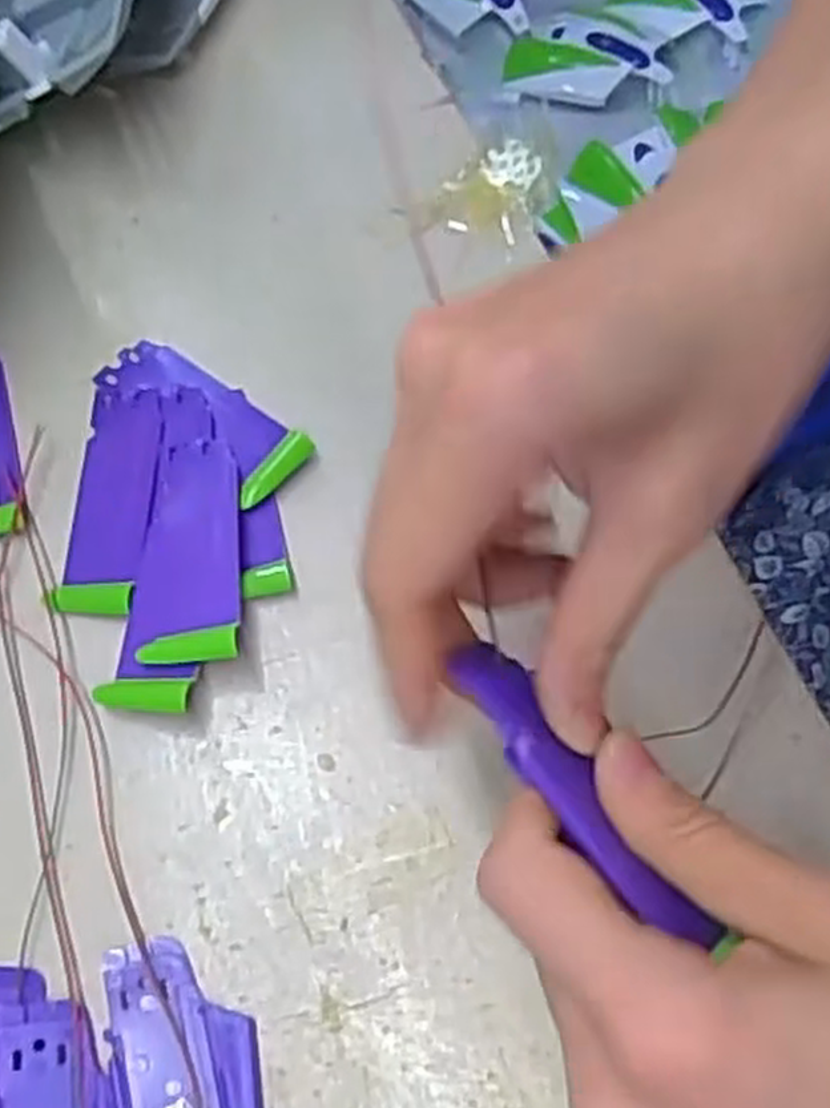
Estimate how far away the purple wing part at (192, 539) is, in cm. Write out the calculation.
Edge pixels: (185, 444), (185, 664)
Real size ≈ 6.9 cm
Size in pixels = 664 - 444 = 220 px
Focal length ≈ 1050 px
Distance from the camera = focal length * real size / size in pixels = 1050 * 6.9 / 220 = 32.9 cm
